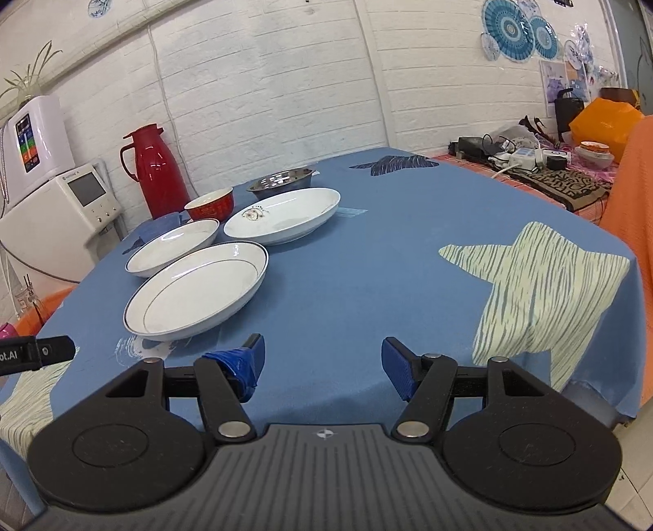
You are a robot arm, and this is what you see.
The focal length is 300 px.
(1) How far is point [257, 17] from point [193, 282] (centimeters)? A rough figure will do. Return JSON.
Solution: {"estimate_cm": 89}
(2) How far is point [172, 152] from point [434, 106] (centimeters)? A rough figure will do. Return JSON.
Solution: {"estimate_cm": 91}
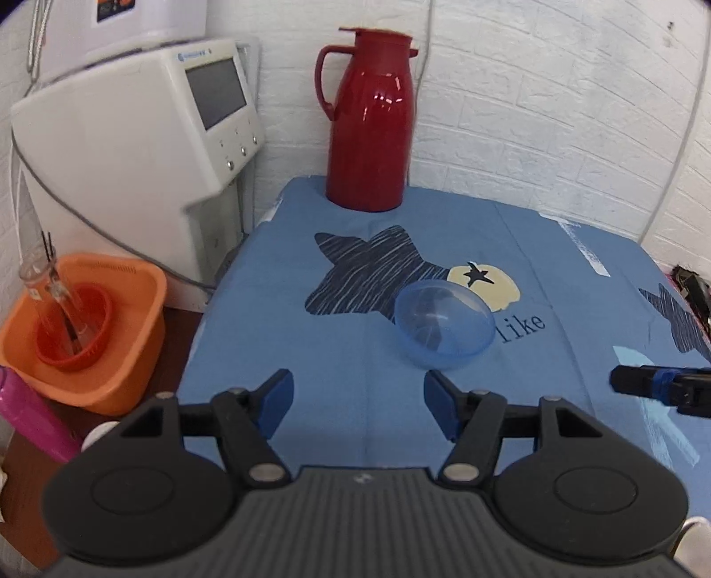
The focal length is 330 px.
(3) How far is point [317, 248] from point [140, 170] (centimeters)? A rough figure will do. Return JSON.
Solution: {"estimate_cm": 29}
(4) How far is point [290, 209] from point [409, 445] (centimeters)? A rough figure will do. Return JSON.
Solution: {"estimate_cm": 40}
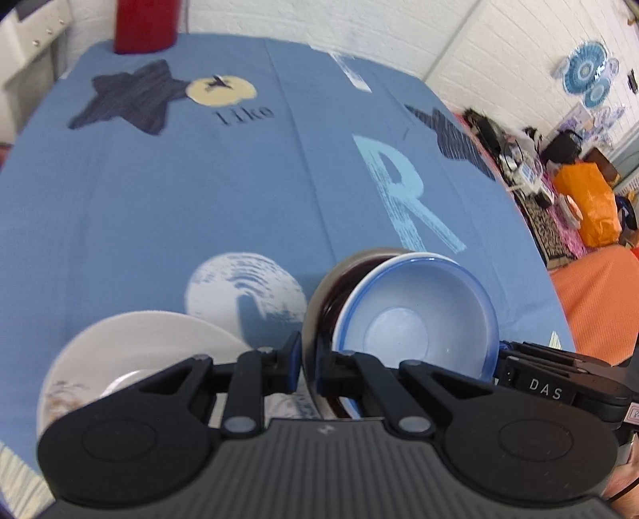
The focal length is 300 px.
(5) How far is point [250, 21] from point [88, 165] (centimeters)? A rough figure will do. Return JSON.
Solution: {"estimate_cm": 50}
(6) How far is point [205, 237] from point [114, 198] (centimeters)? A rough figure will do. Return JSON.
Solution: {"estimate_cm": 11}
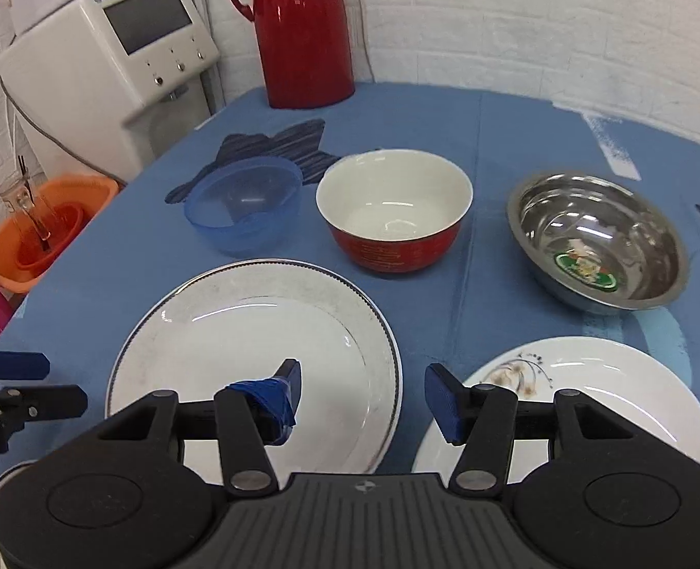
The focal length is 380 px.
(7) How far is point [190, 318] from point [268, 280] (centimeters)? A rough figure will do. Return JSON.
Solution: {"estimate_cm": 6}
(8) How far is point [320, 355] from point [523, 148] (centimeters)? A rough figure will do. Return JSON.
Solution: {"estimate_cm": 33}
